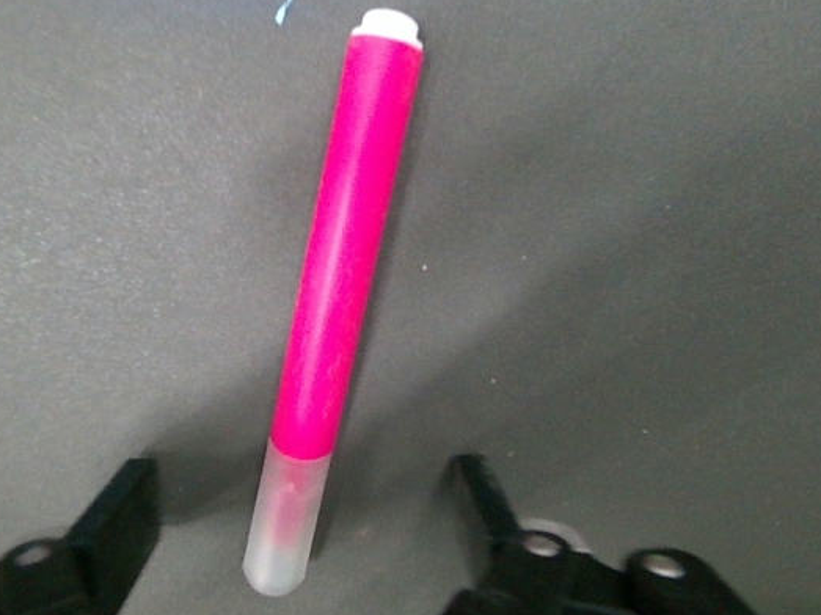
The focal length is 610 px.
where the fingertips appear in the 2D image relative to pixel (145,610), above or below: above
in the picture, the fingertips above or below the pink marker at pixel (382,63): below
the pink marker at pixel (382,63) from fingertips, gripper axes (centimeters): 2 right, then 11 up, then 3 back
